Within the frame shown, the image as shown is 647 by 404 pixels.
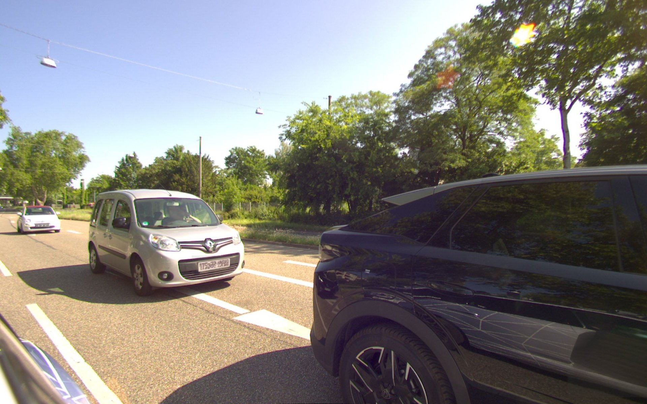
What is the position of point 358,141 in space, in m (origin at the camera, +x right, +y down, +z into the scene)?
(2.71, -3.94, 22.96)

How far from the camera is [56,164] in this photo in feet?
235

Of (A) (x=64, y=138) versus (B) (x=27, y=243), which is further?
(A) (x=64, y=138)

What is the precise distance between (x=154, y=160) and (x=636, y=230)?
64.3 meters

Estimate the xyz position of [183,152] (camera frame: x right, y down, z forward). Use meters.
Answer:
(-23.36, -8.18, 58.24)

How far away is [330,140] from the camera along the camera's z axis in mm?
21493

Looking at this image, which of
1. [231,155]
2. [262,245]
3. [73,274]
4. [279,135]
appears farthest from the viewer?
[231,155]

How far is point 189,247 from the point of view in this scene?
533 cm

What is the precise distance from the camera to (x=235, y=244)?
6.05 meters

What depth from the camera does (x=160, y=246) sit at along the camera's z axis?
5.11 meters

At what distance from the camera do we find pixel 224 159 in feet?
207

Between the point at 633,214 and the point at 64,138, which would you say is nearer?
the point at 633,214

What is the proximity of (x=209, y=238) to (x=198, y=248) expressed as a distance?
282mm

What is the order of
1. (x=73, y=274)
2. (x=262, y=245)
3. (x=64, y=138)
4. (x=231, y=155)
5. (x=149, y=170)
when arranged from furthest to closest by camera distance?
(x=64, y=138), (x=231, y=155), (x=149, y=170), (x=262, y=245), (x=73, y=274)

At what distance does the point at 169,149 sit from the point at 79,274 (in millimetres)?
54886

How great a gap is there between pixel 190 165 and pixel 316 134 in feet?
113

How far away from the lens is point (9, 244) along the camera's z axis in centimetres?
1338

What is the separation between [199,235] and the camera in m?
5.55

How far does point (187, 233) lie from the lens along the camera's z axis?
553 cm

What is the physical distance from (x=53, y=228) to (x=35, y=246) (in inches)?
294

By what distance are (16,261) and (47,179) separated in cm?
8256

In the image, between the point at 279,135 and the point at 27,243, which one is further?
the point at 279,135

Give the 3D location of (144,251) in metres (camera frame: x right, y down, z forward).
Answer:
(-2.72, 0.77, 5.23)
